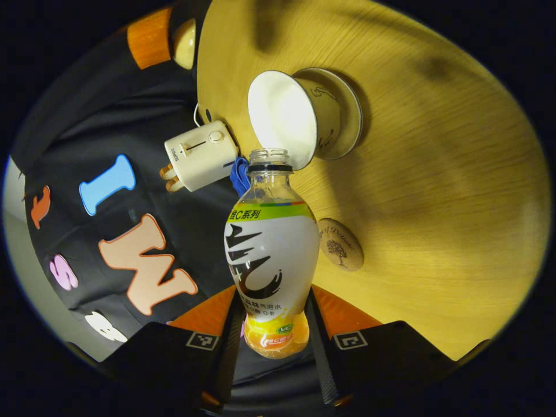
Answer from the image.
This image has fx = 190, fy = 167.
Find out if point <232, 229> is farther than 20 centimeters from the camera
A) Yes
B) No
B) No
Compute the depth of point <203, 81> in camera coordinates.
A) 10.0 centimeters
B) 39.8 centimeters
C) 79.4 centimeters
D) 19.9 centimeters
B) 39.8 centimeters
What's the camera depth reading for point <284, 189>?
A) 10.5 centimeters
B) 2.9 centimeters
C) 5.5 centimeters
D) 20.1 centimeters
A) 10.5 centimeters
